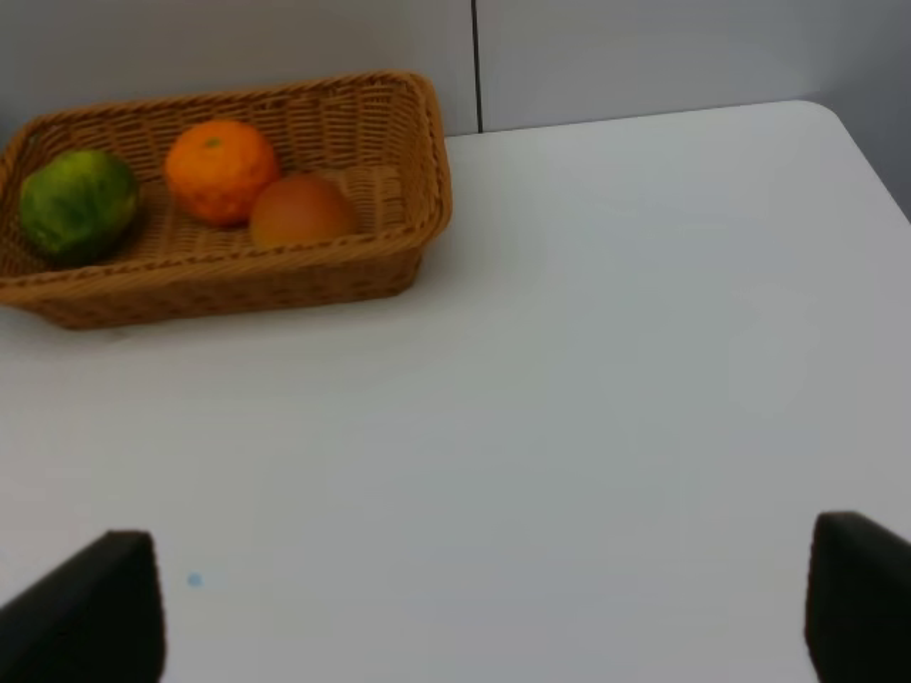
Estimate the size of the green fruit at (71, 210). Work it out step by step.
True size ≈ 7.6 cm
Edges: (35, 247), (120, 161)
Size in the image = √((120 − 35)² + (247 − 161)²) = 121 px
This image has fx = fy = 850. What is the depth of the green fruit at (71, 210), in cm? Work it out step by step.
Distance from the camera = focal length × true size / size in the image = 850 × 7.6 / 121 = 53.4 cm
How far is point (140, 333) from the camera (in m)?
0.548
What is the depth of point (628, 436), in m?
0.462
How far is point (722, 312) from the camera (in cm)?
51.9
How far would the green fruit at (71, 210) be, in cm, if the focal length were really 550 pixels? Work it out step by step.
Distance from the camera = focal length × true size / size in the image = 550 × 7.6 / 121 = 34.5 cm
